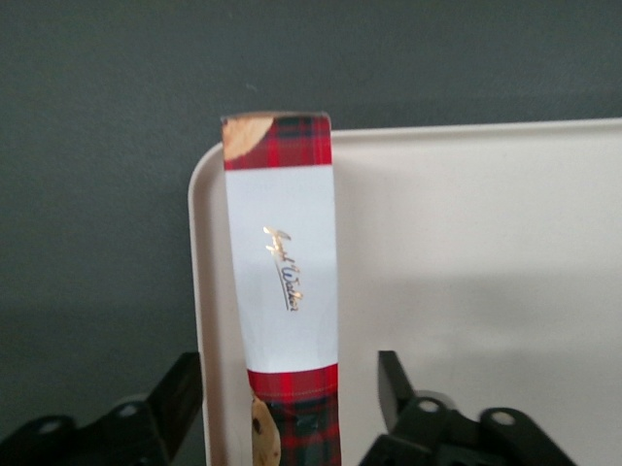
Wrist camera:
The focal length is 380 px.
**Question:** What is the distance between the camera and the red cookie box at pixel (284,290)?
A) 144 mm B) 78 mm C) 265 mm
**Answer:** A) 144 mm

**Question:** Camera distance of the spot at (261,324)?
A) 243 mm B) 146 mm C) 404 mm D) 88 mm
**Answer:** B) 146 mm

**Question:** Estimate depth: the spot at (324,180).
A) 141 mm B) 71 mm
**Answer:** A) 141 mm

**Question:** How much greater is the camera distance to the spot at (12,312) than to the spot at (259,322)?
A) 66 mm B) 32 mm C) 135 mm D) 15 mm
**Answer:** A) 66 mm

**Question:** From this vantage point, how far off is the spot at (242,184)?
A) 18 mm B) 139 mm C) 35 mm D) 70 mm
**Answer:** B) 139 mm

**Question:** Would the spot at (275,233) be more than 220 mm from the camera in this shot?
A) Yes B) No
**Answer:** B) No

